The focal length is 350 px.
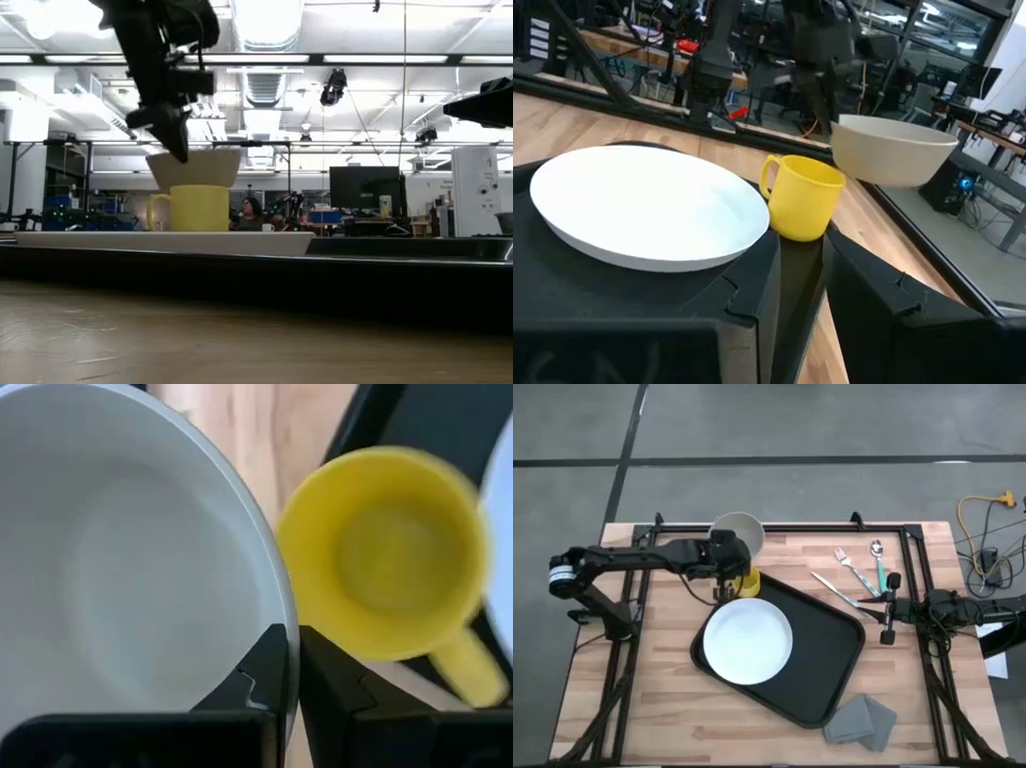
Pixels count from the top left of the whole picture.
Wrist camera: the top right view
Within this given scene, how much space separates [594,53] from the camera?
0.663 metres

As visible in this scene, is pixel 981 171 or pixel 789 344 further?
pixel 981 171

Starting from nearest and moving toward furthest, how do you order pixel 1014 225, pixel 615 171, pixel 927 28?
1. pixel 615 171
2. pixel 1014 225
3. pixel 927 28

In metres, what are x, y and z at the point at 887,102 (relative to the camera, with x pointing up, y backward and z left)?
(1.186, -4.511, -1.551)

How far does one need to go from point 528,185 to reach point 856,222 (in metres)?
0.449

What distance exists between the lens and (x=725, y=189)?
0.494 meters

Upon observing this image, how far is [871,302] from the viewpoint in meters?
0.070

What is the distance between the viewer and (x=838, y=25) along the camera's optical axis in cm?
39.2

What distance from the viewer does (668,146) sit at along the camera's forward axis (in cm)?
62.7

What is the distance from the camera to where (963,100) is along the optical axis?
378.5 cm

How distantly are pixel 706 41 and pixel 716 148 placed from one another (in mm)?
202

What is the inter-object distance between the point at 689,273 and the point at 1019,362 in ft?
1.058

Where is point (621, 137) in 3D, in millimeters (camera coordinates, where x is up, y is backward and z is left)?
(96, -605, 257)

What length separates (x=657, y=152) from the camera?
1.739 ft

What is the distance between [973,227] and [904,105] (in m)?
1.873

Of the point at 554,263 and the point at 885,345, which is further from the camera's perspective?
the point at 554,263

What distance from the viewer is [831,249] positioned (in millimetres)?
95
